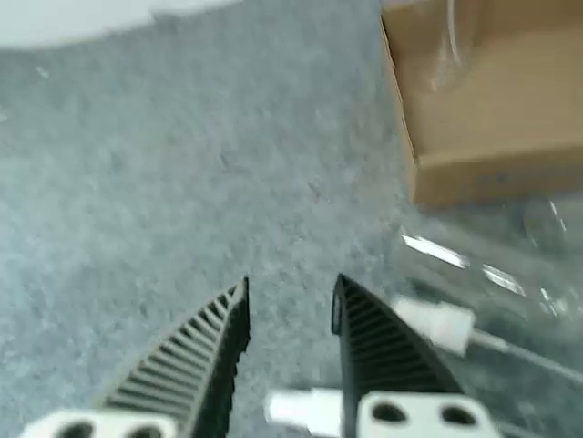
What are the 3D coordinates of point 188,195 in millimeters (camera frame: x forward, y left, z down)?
(323, 80, -23)

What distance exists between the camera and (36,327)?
1.034 ft

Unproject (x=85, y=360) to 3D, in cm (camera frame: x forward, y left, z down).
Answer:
(29.0, 14.4, 9.5)

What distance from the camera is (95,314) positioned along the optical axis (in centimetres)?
30.5

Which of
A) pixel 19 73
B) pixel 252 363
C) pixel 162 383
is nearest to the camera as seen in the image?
pixel 162 383

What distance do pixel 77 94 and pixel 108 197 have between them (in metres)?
0.17

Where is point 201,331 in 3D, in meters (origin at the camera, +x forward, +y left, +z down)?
(0.102, 0.022, 0.026)

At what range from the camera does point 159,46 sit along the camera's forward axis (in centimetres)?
43.5

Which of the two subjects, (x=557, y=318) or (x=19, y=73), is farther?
(x=19, y=73)

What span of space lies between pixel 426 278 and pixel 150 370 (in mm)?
189

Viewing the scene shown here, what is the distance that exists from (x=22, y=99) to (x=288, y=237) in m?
0.40

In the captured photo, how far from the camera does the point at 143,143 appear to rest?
370mm

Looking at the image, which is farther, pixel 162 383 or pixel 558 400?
pixel 558 400

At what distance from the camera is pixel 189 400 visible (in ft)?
0.26

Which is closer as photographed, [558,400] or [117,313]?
[558,400]

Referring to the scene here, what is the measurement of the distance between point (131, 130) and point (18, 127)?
0.561 feet

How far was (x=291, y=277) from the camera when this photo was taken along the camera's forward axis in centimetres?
26.8

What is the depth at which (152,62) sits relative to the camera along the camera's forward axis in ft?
1.39

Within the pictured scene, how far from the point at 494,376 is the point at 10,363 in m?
0.33

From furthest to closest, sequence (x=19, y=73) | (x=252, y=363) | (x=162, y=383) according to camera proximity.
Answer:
(x=19, y=73) → (x=252, y=363) → (x=162, y=383)

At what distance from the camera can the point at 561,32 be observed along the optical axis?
0.30m

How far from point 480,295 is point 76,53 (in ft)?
1.67

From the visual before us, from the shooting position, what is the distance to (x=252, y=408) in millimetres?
243
